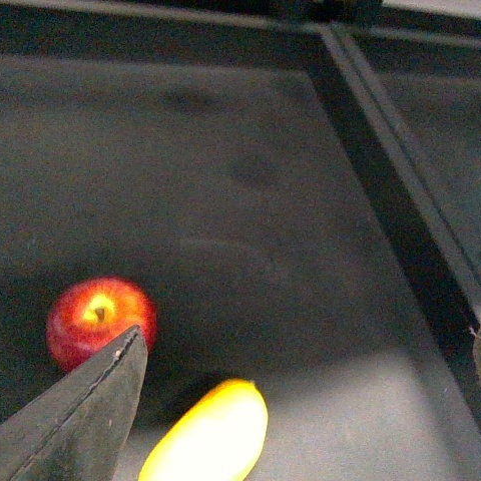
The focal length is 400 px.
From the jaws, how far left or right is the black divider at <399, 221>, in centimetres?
14.0 cm right.
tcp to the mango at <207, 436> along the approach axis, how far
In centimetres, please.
Approx. 9.4 cm.
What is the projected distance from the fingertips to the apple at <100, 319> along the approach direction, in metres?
Around 0.139 m to go.
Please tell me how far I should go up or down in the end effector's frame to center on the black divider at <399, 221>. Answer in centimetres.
You'd move 13.7 cm down.
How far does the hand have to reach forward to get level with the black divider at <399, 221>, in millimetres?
Close to 336 mm.
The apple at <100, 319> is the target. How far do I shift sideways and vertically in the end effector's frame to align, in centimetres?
It's 12.7 cm left and 11.4 cm down in the gripper's frame.
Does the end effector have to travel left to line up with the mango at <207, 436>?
yes
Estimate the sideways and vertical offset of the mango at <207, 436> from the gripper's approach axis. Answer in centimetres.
The in-plane displacement from the gripper axis to the mango at <207, 436> amounts to 5.1 cm left and 18.0 cm down.
